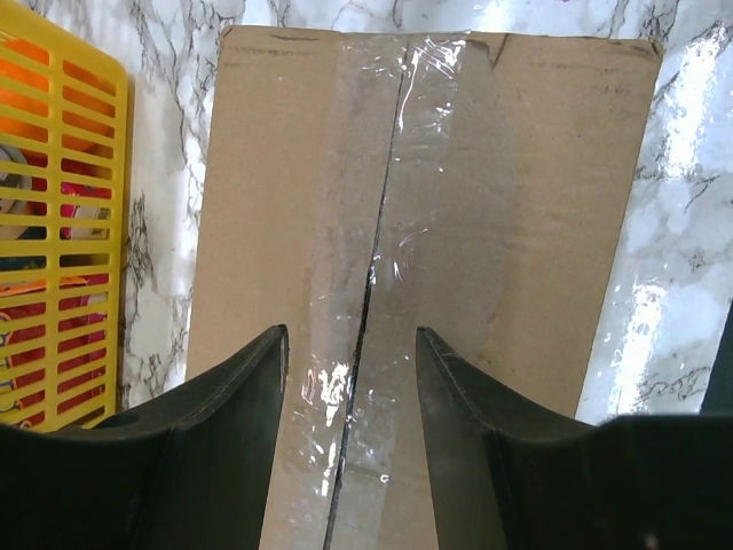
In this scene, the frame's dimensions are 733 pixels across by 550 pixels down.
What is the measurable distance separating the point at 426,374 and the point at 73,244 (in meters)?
0.276

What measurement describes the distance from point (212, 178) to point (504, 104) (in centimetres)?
11.9

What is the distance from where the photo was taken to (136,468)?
53mm

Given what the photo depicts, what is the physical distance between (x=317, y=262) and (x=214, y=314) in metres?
0.055

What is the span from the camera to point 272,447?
124mm

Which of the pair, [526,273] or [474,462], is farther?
[526,273]

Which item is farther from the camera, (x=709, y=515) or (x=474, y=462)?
(x=474, y=462)

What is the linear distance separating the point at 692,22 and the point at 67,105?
0.346 meters

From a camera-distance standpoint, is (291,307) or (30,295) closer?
(291,307)

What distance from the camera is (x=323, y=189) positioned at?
17.2 centimetres

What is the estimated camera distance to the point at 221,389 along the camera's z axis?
9.2 cm

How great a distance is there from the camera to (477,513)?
6.6cm

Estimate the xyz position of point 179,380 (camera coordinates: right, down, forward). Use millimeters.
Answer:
(-146, 77, 342)

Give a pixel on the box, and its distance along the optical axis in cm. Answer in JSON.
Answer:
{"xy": [517, 206], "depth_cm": 15.0}

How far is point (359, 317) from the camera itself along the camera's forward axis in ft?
0.570

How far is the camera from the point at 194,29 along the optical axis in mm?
305

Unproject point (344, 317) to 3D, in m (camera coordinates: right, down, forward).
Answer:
(-0.010, 0.015, 0.176)

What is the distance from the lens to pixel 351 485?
0.183 m
